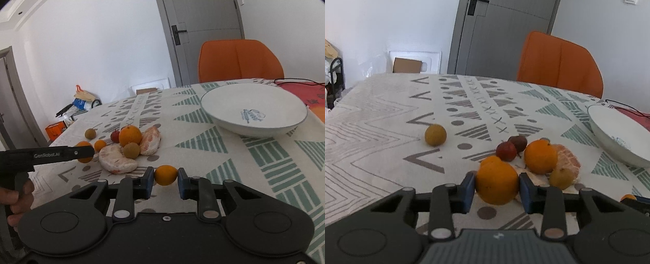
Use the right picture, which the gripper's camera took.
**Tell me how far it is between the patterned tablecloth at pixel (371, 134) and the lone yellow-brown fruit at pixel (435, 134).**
Around 3.5 inches, point to point.

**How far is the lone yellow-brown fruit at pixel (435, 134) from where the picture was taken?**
The lone yellow-brown fruit at pixel (435, 134) sits about 8.7 inches away.

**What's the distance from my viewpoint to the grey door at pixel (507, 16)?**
Looks like 56.5 inches.

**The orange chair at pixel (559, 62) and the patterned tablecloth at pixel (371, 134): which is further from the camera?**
The farther one is the orange chair.

